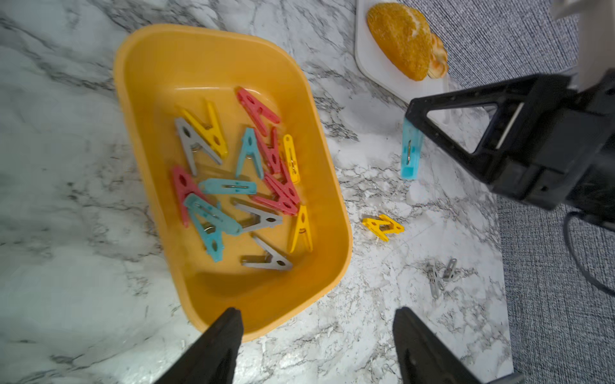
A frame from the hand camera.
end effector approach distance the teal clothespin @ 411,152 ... 14 centimeters.
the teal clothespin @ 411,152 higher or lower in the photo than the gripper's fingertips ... Higher.
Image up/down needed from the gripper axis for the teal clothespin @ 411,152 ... Up.
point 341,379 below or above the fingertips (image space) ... Below.
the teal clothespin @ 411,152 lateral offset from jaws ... 9 centimeters to the right.
